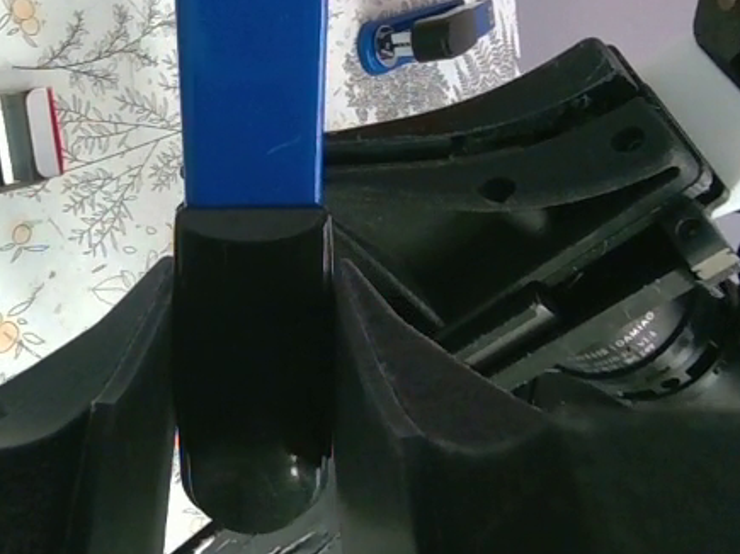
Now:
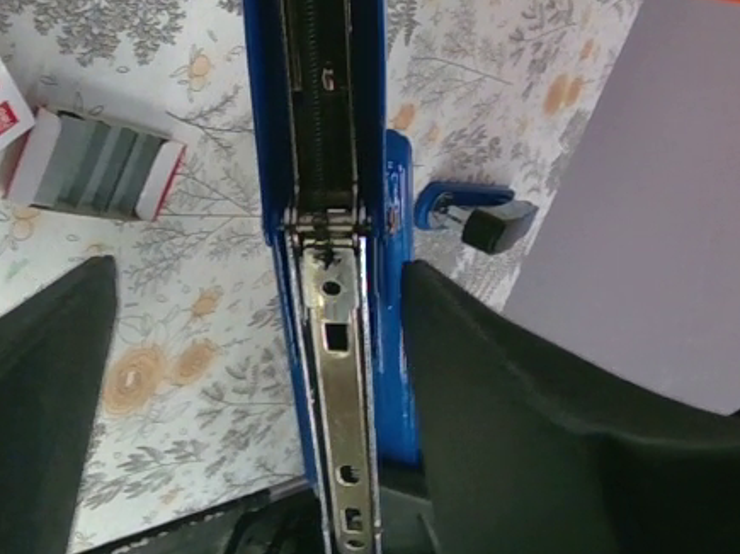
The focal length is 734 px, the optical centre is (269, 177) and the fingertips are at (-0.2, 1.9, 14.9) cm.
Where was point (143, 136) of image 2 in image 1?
out of view
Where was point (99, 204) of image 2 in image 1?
out of view
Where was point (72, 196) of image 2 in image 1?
out of view
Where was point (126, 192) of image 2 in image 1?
[17, 160]
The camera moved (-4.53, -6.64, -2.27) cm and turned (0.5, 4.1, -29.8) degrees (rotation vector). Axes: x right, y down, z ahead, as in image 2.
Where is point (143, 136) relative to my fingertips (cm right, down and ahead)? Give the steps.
Same point in image 1: out of view, so can't triangulate
Depth ≈ 30.4 cm
Right of the camera = (x - centre x) · depth / focal length = (143 - 269) · 30.4 / 734 = -5.2 cm
Down from the camera = (y - centre y) · depth / focal length = (136 - 177) · 30.4 / 734 = -1.7 cm
From the fingertips = (right, down, depth) - fingertips = (-5.2, -1.7, 30.4) - (-0.2, 1.9, 14.9) = (-5.0, -3.6, 15.5) cm
Would the fingertips close on that exact spot? no
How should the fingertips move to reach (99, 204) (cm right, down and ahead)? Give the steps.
Same point in image 1: out of view, so can't triangulate
Depth ≈ 30.0 cm
Right of the camera = (x - centre x) · depth / focal length = (99 - 269) · 30.0 / 734 = -6.9 cm
Down from the camera = (y - centre y) · depth / focal length = (204 - 177) · 30.0 / 734 = 1.1 cm
From the fingertips = (right, down, depth) - fingertips = (-6.9, 1.1, 30.0) - (-0.2, 1.9, 14.9) = (-6.7, -0.8, 15.1) cm
Would the fingertips close on that exact spot? no
